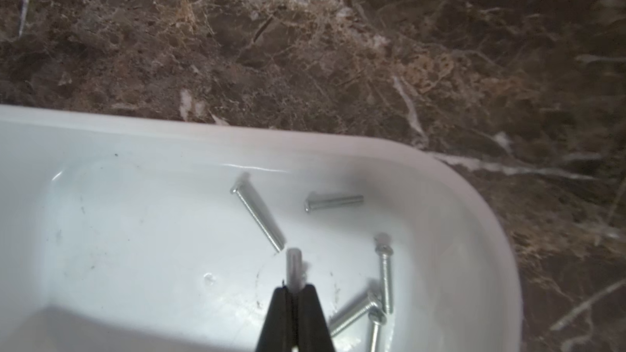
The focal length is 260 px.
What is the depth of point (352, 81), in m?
0.149
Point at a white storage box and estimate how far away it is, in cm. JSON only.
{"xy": [102, 272], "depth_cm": 16.5}
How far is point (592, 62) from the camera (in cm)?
13.5
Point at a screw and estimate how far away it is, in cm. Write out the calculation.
Position in the image: (239, 189)
Edges: (235, 183), (283, 245)
Span in the image = sqrt((283 - 235)^2 + (245 - 183)^2) = 78 px
Real span ≈ 4.4 cm
Depth = focal length * real span / span in the image = 260 * 4.4 / 78 = 14.7 cm
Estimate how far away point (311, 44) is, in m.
0.152
